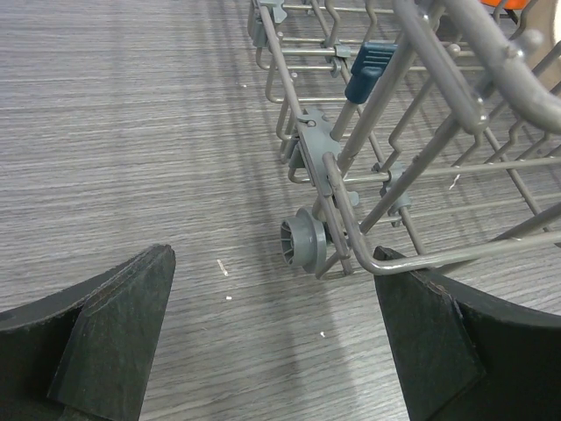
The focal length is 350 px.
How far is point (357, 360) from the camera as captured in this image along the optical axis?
0.605 ft

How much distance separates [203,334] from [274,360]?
39 mm

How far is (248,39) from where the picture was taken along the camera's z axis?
287 millimetres

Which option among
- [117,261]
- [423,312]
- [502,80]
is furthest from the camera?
[117,261]

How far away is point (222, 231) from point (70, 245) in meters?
0.08

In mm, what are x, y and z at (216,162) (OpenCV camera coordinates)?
(-43, -33, 226)

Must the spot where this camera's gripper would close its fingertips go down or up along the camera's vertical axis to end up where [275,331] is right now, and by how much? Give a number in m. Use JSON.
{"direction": "down", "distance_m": 0.046}

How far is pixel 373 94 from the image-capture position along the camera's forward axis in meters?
0.09

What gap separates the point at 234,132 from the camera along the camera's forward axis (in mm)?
240

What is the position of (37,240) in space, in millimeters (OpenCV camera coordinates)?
(-132, 15, 183)

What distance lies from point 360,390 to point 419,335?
9.4 cm

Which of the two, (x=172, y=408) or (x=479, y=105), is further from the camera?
(x=172, y=408)

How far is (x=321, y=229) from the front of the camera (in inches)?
6.74

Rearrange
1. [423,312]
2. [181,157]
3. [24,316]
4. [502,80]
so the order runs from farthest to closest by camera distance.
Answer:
1. [181,157]
2. [423,312]
3. [24,316]
4. [502,80]

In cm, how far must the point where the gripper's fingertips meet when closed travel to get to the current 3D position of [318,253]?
3.0

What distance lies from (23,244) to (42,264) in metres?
0.02

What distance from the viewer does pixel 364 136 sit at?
105 mm

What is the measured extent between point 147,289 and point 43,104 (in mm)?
180

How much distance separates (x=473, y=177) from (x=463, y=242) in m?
0.06

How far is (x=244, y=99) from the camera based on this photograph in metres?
0.26

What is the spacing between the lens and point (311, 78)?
27.7 cm

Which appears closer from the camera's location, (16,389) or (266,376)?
(16,389)

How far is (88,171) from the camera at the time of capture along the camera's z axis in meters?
0.21

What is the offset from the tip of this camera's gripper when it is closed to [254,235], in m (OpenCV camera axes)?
(-0.013, -0.004, 0.058)

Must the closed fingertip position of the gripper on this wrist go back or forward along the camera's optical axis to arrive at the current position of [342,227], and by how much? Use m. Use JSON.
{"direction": "back", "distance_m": 0.024}

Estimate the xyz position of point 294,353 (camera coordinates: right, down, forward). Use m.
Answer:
(0.007, 0.074, 0.181)
